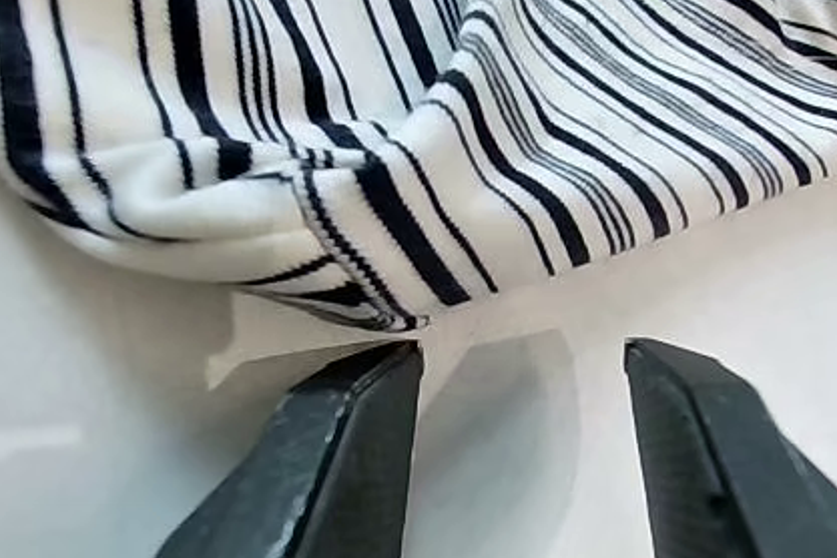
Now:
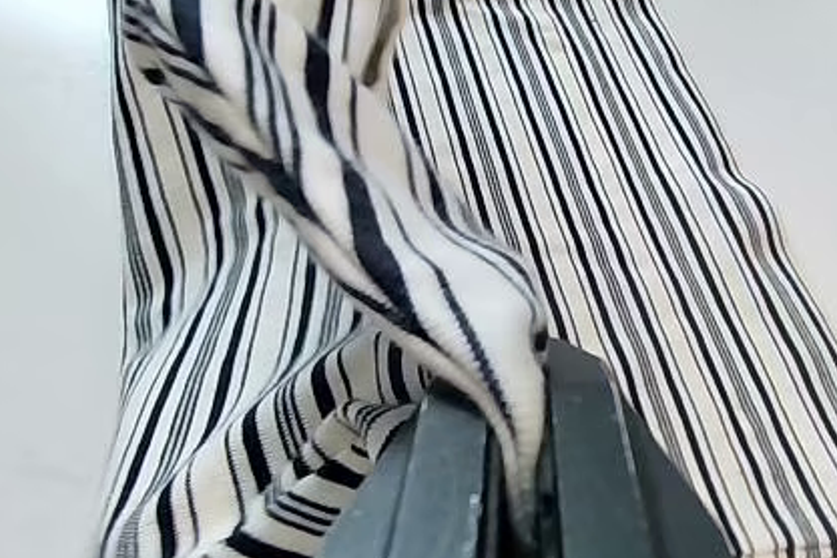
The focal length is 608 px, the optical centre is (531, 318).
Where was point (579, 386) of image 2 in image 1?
on the gripper
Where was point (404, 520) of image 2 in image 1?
on the gripper
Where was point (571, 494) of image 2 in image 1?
on the gripper
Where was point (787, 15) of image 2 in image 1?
out of view
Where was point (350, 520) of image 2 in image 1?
on the gripper
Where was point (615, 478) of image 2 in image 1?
on the gripper
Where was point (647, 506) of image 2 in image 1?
on the gripper
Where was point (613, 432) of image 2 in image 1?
on the gripper
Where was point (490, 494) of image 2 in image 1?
on the gripper
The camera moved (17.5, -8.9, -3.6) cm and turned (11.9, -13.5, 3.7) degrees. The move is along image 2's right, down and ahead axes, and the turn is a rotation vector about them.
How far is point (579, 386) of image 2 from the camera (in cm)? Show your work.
Match in image 1: it moves with the camera, so can't triangulate
Depth by eye: about 7.3 cm
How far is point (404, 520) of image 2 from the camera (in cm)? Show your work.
Match in image 1: it moves with the camera, so can't triangulate
Depth by eye: about 6.1 cm
